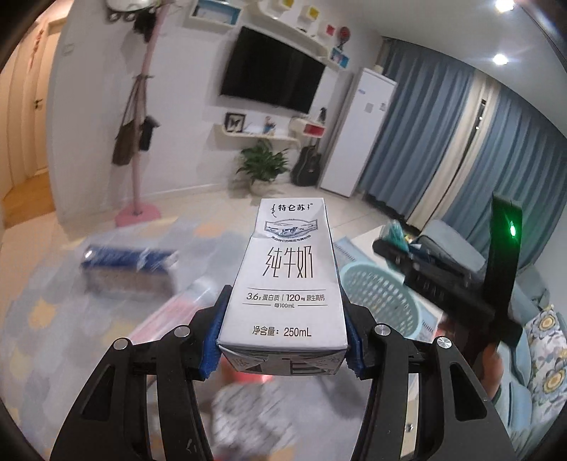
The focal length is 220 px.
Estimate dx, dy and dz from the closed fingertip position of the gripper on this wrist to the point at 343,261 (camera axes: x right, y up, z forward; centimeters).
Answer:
(28.0, -9.1, 86.7)

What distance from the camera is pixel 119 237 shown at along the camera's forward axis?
27.9 centimetres

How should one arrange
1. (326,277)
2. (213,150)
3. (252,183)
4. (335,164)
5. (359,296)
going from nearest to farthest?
(326,277) < (359,296) < (213,150) < (252,183) < (335,164)

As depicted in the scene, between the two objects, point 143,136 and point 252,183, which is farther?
point 252,183

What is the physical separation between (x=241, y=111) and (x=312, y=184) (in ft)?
4.600

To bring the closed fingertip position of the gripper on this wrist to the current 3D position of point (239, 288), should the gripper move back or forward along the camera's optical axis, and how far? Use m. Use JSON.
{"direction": "back", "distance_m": 0.028}

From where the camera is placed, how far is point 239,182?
2.106 metres

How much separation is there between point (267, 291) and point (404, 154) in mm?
2908

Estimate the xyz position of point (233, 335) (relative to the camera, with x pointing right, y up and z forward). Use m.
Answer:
(-0.020, -0.041, 0.080)

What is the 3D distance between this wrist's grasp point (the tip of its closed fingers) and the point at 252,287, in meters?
0.033

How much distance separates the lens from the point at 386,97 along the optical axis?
198.8 centimetres

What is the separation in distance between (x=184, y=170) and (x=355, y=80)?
86.21 inches

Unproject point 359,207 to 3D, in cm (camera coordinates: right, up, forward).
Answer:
(99.2, 35.4, 272.5)

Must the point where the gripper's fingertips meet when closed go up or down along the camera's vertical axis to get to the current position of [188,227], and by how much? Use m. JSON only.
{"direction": "up", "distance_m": 0.048}

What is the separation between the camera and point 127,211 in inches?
52.14

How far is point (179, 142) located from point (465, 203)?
3.070 m

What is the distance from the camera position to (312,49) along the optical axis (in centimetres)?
159.4

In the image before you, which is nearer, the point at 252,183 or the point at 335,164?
the point at 252,183

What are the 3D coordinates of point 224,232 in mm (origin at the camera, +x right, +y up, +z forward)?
(-105, 5, 374)

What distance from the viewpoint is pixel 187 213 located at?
5.195 ft

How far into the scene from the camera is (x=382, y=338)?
68 millimetres

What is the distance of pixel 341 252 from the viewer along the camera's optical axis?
104.6 centimetres

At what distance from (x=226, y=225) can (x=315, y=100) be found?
1.701 meters

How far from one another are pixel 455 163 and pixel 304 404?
9.319 ft

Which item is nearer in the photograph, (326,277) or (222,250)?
(326,277)

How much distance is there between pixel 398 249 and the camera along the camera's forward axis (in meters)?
0.176

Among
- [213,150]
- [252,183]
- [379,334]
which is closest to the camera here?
[379,334]
